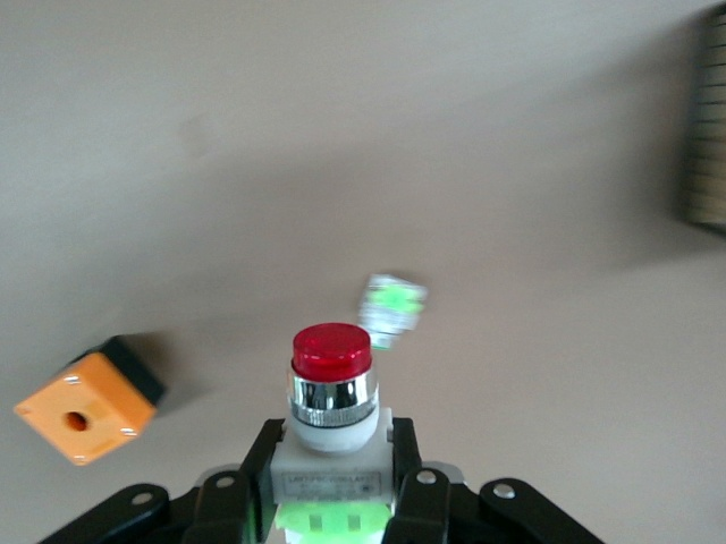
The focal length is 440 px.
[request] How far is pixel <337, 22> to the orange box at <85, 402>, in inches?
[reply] I'd say 14.3 inches.
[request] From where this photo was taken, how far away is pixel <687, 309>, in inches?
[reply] 15.7 inches.
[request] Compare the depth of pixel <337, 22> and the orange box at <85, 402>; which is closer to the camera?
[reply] Pixel <337, 22> is the nearer one.
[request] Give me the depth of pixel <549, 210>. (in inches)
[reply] Somewhere near 14.3 inches.
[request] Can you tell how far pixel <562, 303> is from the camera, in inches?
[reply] Its depth is about 15.6 inches.
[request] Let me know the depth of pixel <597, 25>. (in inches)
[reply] Roughly 12.3 inches.
